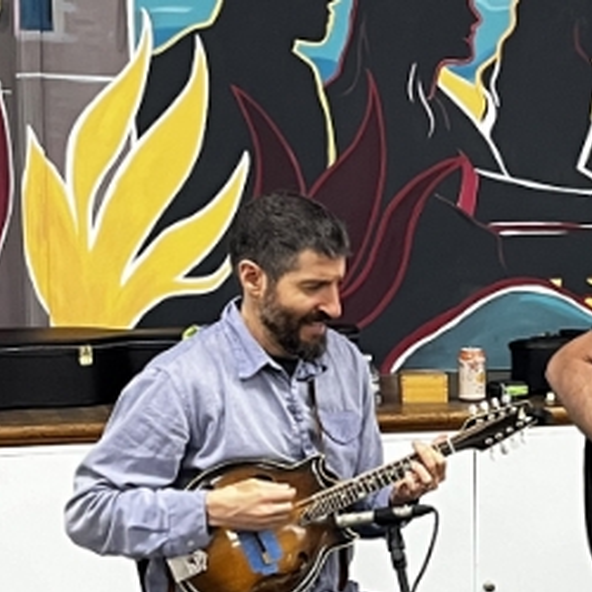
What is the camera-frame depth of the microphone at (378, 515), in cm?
284.2
